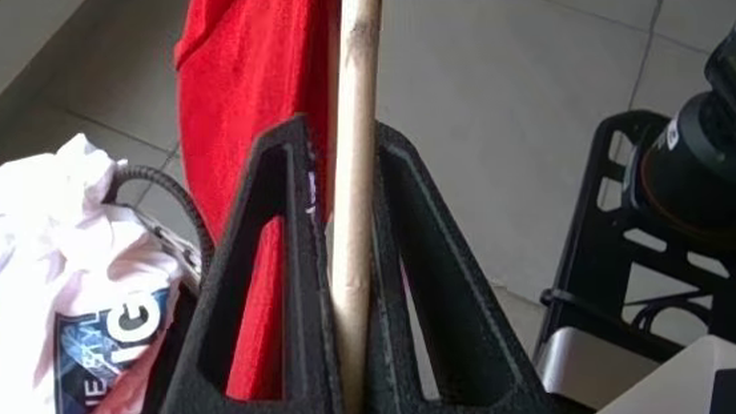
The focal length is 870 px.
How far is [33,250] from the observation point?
716 millimetres

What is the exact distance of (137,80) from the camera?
1109 mm

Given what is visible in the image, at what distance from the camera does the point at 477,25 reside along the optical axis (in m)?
1.310

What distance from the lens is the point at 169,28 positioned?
1166 mm

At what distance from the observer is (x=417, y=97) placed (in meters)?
1.198

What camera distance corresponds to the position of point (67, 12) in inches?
41.57

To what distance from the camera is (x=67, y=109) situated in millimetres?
1065

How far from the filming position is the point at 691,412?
0.332 metres
